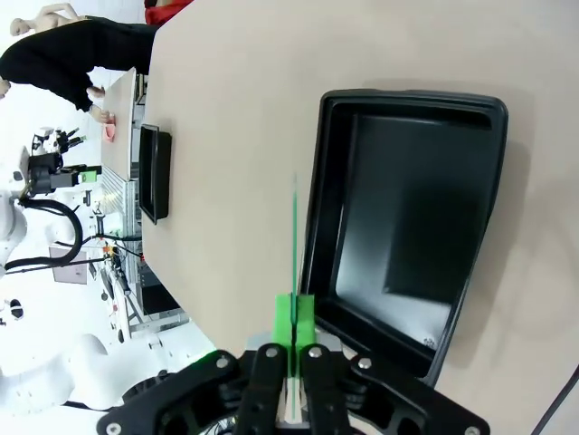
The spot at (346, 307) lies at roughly 27.4 cm from the camera.
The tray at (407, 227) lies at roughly 22.5 cm from the camera.
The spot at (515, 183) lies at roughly 16.1 cm from the camera.
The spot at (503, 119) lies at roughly 13.8 cm from the camera.
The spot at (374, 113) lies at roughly 23.2 cm from the camera.
